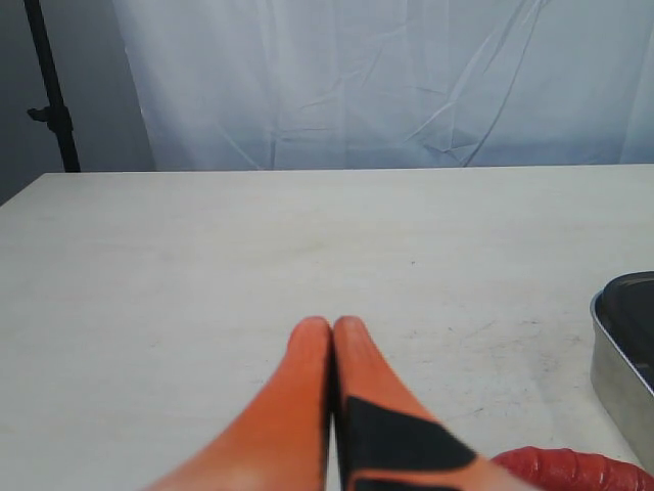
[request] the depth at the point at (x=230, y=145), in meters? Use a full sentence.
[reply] In camera coordinates, the point at (x=230, y=145) has a depth of 0.746 m.
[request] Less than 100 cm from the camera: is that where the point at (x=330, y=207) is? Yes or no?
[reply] Yes
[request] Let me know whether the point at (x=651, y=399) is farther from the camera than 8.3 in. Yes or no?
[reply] Yes
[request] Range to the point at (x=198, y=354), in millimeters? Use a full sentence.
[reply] From where the picture was taken, the point at (x=198, y=354) is about 390 mm away.
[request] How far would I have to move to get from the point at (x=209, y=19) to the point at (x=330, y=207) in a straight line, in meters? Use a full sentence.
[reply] Measured point to point, the point at (x=209, y=19) and the point at (x=330, y=207) are 0.297 m apart.
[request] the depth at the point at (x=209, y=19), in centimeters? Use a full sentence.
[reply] The z-distance from the camera to the point at (x=209, y=19) is 66.1 cm.
